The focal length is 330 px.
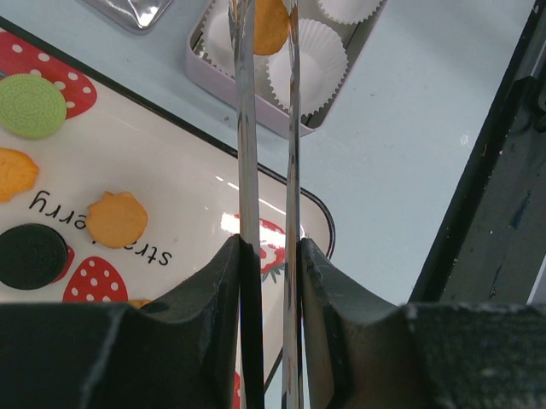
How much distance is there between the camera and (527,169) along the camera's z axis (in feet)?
1.26

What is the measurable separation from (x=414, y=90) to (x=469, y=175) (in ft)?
0.38

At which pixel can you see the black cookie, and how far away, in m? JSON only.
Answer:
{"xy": [30, 256], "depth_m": 0.233}

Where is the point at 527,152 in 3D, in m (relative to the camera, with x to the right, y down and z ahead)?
(0.292, -0.063, 0.383)

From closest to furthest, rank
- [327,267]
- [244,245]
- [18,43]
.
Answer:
[327,267] → [244,245] → [18,43]

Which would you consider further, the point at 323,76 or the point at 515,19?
the point at 515,19

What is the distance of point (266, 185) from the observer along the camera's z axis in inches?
11.21

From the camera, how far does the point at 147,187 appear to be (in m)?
0.26

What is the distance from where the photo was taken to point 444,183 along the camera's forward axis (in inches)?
13.92

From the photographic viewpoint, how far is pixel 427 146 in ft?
1.13

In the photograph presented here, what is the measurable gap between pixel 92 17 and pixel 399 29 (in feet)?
0.90

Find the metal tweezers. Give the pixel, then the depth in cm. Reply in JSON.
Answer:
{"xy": [243, 153], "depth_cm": 14.8}

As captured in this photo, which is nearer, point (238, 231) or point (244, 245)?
point (244, 245)

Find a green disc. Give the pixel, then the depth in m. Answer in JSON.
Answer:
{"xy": [31, 105], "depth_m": 0.232}

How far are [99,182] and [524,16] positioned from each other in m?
0.48

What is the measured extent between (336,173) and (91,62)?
0.22 meters

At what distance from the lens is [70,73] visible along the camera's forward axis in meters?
0.24

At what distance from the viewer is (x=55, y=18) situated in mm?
242

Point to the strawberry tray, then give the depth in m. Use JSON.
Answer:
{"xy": [170, 169], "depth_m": 0.267}

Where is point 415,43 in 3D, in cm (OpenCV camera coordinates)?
(14.2, -16.7, 33.5)

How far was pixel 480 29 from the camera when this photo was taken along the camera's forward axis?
36.0 centimetres
